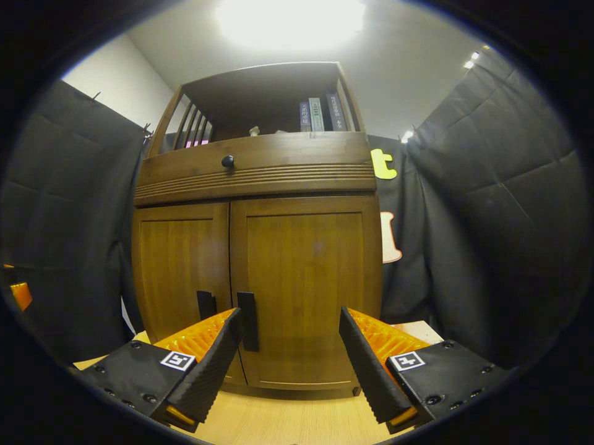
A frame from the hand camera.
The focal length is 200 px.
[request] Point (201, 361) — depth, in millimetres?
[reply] Around 64 mm
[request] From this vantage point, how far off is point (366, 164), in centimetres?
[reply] Around 34.5 cm
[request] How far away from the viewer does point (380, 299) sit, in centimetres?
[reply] Around 30.8 cm
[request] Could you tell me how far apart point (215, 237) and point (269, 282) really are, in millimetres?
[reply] Around 139 mm
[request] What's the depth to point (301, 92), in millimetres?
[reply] Around 643 mm
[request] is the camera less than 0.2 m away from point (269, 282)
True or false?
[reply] False
